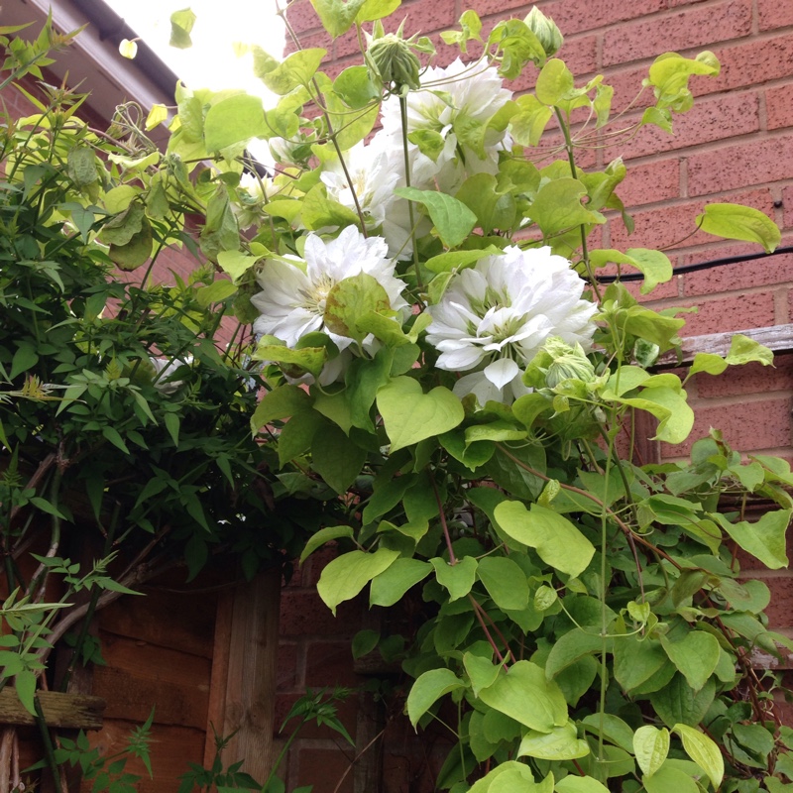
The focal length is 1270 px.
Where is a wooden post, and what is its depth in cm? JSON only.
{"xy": [246, 674], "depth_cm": 146.1}
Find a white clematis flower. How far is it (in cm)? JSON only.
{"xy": [507, 319], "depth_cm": 108.0}
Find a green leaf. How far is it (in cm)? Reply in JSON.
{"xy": [546, 535], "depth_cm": 102.1}
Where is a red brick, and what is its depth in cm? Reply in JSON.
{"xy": [700, 126], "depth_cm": 164.4}
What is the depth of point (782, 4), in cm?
163.2
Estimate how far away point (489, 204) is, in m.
1.179
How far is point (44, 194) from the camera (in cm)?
121.1
